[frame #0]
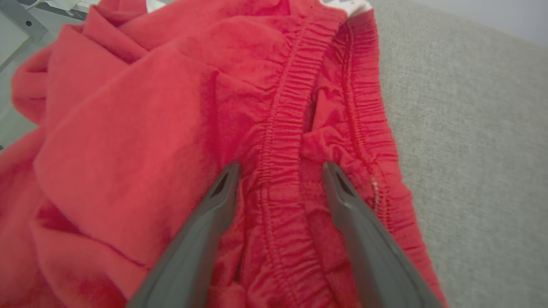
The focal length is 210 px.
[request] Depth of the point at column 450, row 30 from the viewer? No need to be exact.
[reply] 4 inches.
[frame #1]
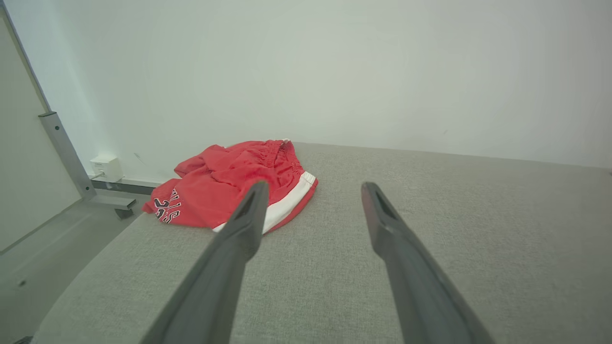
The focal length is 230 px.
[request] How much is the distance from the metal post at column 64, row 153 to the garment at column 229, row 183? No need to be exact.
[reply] 29 inches.
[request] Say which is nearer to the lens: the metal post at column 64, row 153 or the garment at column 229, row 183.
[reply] The garment.
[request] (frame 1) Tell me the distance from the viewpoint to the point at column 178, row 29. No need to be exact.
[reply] 24 inches.
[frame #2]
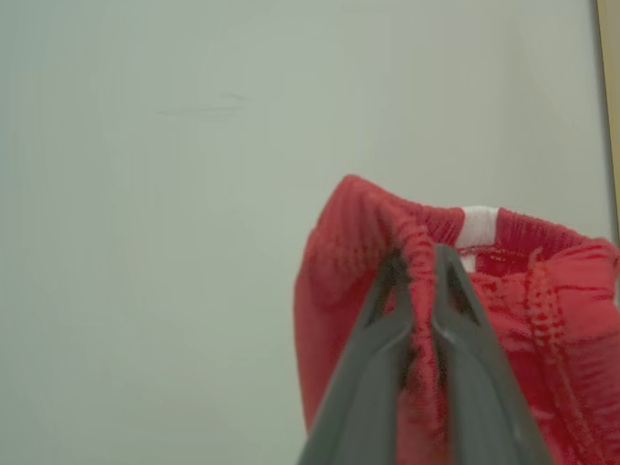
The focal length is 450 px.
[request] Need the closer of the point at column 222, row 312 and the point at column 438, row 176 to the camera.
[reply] The point at column 222, row 312.
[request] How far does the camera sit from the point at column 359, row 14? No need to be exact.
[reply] 23 inches.
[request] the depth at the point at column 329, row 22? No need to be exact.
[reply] 22 inches.
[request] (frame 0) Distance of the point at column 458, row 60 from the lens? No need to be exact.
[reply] 4 inches.
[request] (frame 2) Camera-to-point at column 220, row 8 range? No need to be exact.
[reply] 19 inches.
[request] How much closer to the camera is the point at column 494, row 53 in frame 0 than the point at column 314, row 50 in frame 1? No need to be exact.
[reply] 19 inches.
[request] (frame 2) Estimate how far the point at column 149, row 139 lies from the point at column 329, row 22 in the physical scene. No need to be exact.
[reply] 10 inches.
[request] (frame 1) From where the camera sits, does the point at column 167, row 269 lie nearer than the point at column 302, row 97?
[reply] Yes.
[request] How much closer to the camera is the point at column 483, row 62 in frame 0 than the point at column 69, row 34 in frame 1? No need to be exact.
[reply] 21 inches.
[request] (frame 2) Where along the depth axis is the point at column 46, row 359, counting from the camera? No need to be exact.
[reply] 15 inches.
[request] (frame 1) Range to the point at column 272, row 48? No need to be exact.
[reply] 24 inches.
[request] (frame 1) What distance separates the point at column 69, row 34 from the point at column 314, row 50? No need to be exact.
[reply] 30 inches.
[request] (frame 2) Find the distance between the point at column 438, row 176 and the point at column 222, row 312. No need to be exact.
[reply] 15 inches.
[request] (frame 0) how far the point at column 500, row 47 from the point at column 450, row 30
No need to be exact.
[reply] 1 inch.
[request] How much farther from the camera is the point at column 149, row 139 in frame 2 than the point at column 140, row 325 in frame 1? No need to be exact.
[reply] 10 inches.
